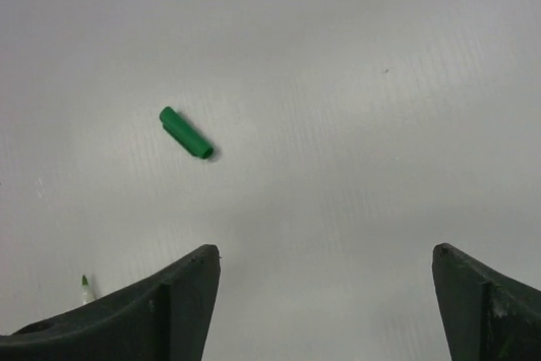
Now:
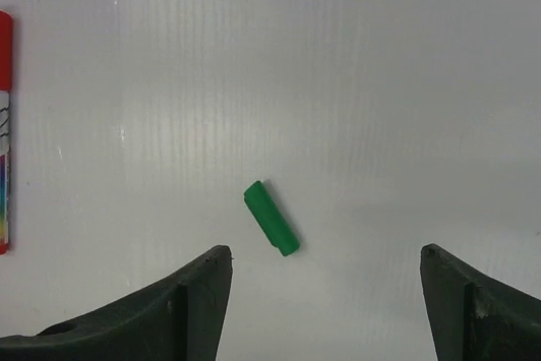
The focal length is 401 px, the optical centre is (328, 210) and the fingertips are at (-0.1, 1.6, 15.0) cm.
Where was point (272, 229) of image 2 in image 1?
[187, 139]
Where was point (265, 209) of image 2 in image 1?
[180, 127]
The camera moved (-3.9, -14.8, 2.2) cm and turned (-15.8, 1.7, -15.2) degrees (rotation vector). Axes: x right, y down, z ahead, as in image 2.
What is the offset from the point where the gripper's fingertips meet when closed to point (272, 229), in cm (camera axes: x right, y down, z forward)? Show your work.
Match in image 1: (187, 139)
Lens distortion: small
Corrected for the turn = (187, 139) rotated by (15.8, -1.7, 15.2) degrees = (200, -27)
Parallax in y = -27 - 229 = -256 px
Pixels from centre = -27 - 210 = -237 px
Depth = (focal length × move down - pixels from centre × move ahead) / parallax = (401 × (-14.8) - (-237) × 2.2) / (-256) = (-5934.8 - (-521.4)) / (-256) = -5413.4 / (-256) = 21.1 cm
Right of the camera = (x - centre x) × depth / focal length = (272 - 328) × 21.1 / 401 = -2.9 cm
Down from the camera = (y - centre y) × depth / focal length = (229 - 210) × 21.1 / 401 = 1.0 cm
From the fingertips = (right, down, depth) - fingertips = (-2.9, 1.0, 21.1) - (-0.1, 1.6, 15.0) = (-2.8, -0.6, 6.1) cm
Between the fingers? no
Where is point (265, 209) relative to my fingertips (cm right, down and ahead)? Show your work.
Match in image 1: (180, 127)
Lens distortion: small
Corrected for the turn = (180, 127) rotated by (15.8, -1.7, 15.2) degrees = (194, -44)
Parallax in y = -44 - 209 = -253 px
Pixels from centre = -44 - 210 = -254 px
Depth = (focal length × move down - pixels from centre × move ahead) / parallax = (401 × (-14.8) - (-254) × 2.2) / (-253) = (-5934.8 - (-558.8)) / (-253) = -5376 / (-253) = 21.2 cm
Right of the camera = (x - centre x) × depth / focal length = (265 - 328) × 21.2 / 401 = -3.3 cm
Down from the camera = (y - centre y) × depth / focal length = (209 - 210) × 21.2 / 401 = -0.1 cm
From the fingertips = (right, down, depth) - fingertips = (-3.3, -0.1, 21.2) - (-0.1, 1.6, 15.0) = (-3.2, -1.7, 6.2) cm
Between the fingers? no
